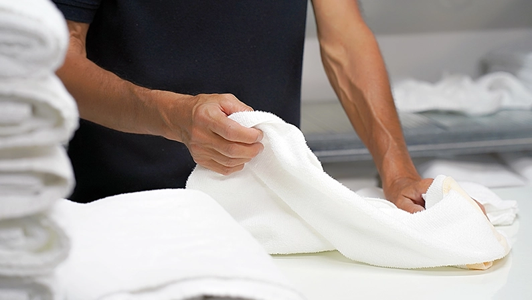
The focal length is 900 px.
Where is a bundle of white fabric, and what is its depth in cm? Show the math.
Pixel: (342, 213)
Opposite edges: (197, 168), (505, 254)
Span in the image = sqrt((505 - 197)^2 + (254 - 168)^2) = 320 px
Actual span: about 44.0 cm
Distance from the camera = focal length * actual span / span in the image = 900 * 44.0 / 320 = 123.8 cm
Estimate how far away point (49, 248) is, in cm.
85.5
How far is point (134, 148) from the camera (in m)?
1.727
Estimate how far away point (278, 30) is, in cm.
175.1
